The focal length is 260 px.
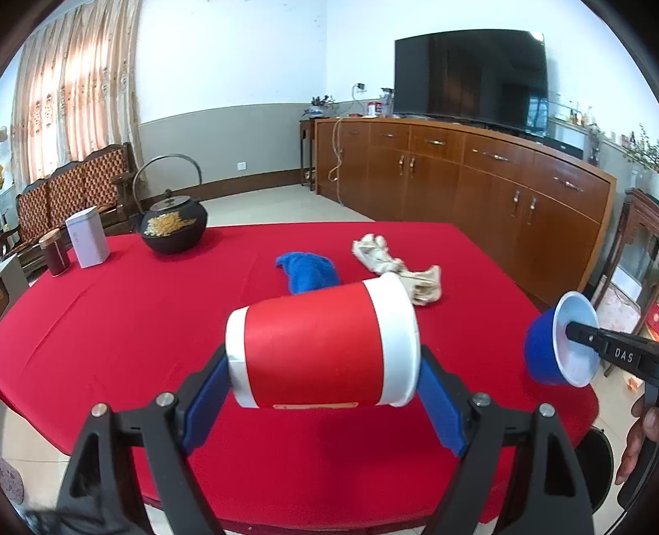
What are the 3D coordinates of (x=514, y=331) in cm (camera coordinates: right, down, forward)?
(24.0, 7.9, 25.7)

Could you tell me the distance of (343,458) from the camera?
15.2cm

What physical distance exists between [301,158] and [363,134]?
121.2 cm

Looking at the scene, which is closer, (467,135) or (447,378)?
(447,378)

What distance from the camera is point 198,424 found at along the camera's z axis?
0.212 feet

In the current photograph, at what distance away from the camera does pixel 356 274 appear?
14.68 inches

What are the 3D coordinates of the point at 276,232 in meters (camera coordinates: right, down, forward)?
(-0.109, -0.071, 0.513)

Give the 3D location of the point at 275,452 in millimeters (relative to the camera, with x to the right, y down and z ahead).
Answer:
(-41, 142, 155)

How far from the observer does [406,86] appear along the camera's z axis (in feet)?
4.84

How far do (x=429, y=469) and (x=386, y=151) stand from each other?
5.559 ft

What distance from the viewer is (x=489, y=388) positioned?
19.5cm

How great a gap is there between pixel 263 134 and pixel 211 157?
599 mm

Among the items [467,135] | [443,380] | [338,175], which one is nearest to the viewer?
[443,380]

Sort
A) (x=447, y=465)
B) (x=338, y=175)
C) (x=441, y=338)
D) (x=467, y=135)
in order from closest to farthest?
1. (x=447, y=465)
2. (x=441, y=338)
3. (x=467, y=135)
4. (x=338, y=175)

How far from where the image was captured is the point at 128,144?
64.05 inches

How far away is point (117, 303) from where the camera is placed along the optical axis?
0.967 feet

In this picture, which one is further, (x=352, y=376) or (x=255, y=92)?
(x=255, y=92)

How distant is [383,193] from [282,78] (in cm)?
182.4

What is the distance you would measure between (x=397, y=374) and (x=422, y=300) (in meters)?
0.23

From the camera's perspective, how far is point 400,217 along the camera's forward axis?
5.253 ft

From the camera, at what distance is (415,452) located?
152 millimetres

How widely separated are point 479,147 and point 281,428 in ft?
4.33
